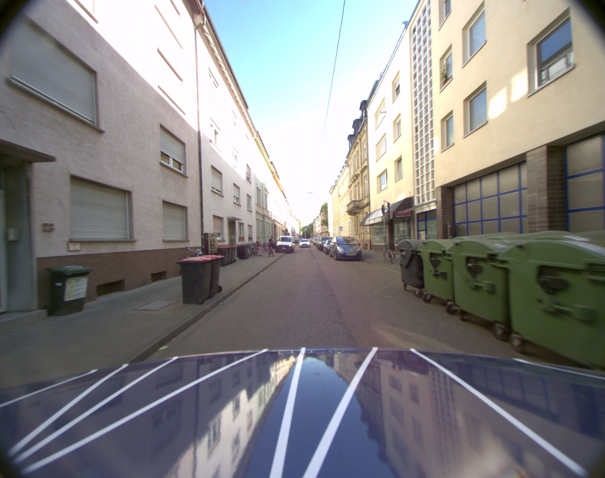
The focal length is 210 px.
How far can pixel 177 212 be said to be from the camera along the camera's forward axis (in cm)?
875

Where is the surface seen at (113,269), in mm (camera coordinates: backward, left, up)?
(-5590, 4996, -735)

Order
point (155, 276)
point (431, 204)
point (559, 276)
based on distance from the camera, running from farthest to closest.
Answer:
point (431, 204)
point (155, 276)
point (559, 276)

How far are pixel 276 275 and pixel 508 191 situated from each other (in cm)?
929

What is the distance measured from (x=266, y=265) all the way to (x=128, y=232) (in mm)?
7659

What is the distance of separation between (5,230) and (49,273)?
0.99 metres

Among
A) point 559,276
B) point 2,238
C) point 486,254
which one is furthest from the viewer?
point 2,238

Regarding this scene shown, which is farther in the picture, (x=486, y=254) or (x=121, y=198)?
(x=121, y=198)

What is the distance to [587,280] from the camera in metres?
1.91

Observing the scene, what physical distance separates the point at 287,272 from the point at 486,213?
8.68 m

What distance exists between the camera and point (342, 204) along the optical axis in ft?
122

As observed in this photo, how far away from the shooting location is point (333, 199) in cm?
4927

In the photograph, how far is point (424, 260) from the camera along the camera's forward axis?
459 centimetres

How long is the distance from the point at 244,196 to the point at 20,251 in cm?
1463

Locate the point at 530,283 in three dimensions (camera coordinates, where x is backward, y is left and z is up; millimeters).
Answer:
(-2360, -2520, -472)

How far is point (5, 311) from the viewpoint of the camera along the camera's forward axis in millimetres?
3669

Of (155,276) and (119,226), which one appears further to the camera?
(155,276)

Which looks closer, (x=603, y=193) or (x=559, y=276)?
(x=559, y=276)

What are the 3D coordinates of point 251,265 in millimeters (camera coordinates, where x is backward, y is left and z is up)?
(-12823, 3135, -1480)

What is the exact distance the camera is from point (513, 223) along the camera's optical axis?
710cm

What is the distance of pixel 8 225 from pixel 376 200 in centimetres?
1966

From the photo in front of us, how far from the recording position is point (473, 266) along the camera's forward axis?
3.19 m

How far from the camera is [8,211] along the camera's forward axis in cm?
369
